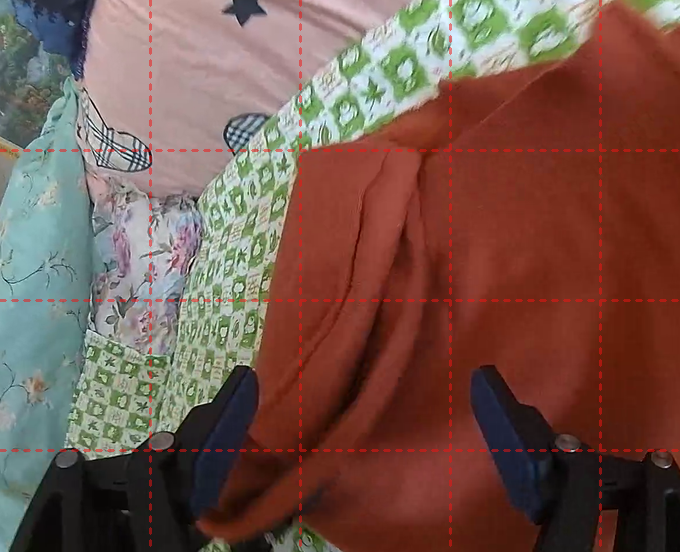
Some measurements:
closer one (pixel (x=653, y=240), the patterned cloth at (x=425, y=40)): pixel (x=653, y=240)
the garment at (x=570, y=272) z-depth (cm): 13.2
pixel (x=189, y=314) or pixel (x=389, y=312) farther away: pixel (x=189, y=314)
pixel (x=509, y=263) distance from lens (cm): 15.8
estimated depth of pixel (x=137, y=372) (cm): 62.8
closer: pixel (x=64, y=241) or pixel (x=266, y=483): pixel (x=266, y=483)
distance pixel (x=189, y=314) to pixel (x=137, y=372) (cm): 18.5
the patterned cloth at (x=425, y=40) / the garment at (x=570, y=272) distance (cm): 21.2
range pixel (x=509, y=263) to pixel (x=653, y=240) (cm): 7.2
